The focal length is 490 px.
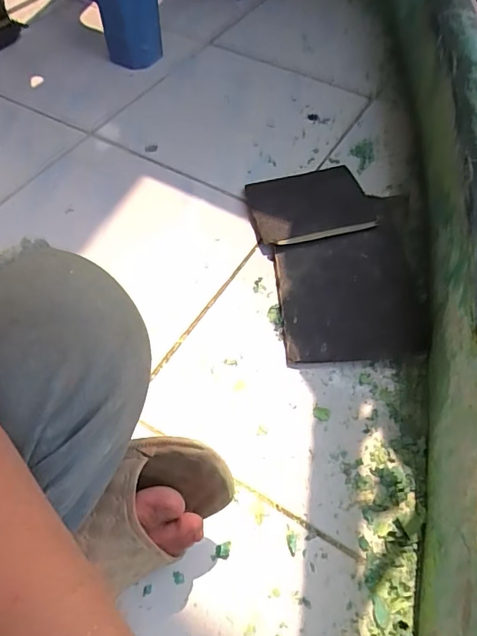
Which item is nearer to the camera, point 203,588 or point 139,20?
point 203,588

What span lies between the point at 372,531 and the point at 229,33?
866mm

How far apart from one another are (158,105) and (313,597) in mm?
693

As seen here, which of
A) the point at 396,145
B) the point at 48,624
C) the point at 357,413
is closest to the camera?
the point at 48,624

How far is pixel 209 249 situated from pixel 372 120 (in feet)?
1.198

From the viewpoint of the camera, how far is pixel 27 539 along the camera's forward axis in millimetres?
196

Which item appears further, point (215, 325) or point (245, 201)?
point (245, 201)

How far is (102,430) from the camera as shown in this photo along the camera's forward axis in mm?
253

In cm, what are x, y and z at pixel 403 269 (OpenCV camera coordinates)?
(18.3, -5.3, 53.8)

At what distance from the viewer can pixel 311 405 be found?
0.451 meters

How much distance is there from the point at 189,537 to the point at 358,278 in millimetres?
312

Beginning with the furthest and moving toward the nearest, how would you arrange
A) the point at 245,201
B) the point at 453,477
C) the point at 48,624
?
the point at 245,201 → the point at 453,477 → the point at 48,624

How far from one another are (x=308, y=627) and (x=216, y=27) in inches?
37.17

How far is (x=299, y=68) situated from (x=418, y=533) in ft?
2.381

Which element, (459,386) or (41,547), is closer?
(41,547)

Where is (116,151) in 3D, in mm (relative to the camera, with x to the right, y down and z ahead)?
(-168, -229, 668)

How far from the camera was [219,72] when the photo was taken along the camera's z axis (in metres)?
0.781

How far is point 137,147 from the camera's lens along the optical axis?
66.5 centimetres

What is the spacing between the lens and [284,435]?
435mm

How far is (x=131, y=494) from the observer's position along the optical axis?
30.2cm

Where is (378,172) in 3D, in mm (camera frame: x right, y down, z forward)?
(187, -195, 651)

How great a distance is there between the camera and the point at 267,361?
479 mm

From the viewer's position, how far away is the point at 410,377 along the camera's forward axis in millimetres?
465
